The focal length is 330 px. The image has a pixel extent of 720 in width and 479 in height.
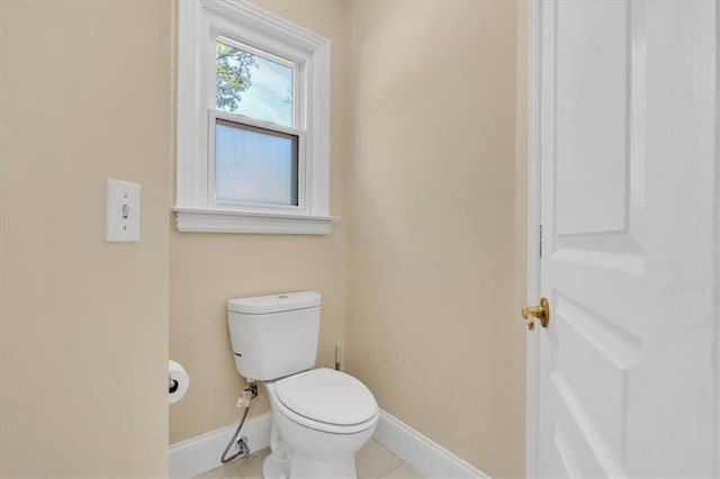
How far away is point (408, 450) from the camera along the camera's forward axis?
1549 mm

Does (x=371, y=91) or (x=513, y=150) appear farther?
(x=371, y=91)

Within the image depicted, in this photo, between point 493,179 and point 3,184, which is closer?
point 3,184

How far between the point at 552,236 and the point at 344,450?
99 cm

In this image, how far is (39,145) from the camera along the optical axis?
1.55 ft

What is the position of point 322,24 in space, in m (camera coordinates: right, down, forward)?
(-0.21, -1.20, 1.85)

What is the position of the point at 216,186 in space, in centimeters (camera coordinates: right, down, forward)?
(-68, -25, 159)

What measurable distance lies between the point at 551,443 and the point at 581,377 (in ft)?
0.94

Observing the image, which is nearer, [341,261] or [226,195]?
[226,195]

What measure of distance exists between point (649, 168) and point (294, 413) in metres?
1.24

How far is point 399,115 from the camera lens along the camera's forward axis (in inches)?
64.3

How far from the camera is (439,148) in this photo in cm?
144

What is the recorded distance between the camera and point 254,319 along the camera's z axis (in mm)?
1456

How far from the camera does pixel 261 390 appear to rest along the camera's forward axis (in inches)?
64.9

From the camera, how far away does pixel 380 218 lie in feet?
5.70

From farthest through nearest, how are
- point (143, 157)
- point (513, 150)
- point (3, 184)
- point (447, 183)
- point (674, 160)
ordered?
point (447, 183) > point (513, 150) > point (143, 157) > point (3, 184) > point (674, 160)

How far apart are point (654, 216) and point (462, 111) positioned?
44.2 inches

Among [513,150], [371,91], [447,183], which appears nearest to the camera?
[513,150]

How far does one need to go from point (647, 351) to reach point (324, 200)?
1628mm

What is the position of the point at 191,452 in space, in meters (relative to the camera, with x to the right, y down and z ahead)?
(-0.73, 0.92, 1.44)

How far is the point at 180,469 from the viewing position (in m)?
1.41

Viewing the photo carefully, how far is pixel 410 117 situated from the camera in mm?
1582

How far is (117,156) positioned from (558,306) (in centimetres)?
90
